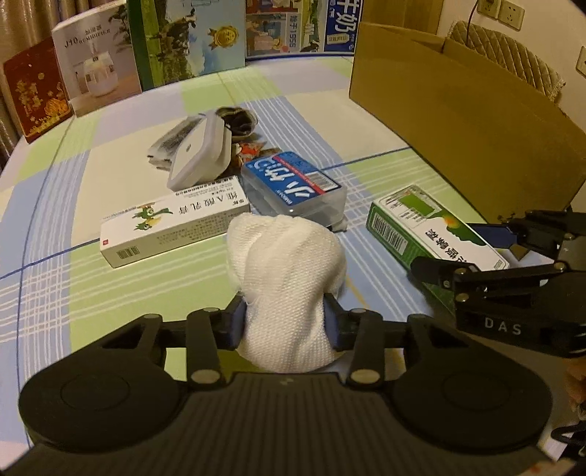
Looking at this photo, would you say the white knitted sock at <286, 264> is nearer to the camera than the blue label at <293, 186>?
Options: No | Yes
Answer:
Yes
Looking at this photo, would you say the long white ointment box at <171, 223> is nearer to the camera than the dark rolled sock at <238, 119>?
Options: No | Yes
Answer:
Yes
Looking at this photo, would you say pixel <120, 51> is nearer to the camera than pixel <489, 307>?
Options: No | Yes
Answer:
No
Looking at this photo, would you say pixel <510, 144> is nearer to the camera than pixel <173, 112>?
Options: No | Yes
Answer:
Yes
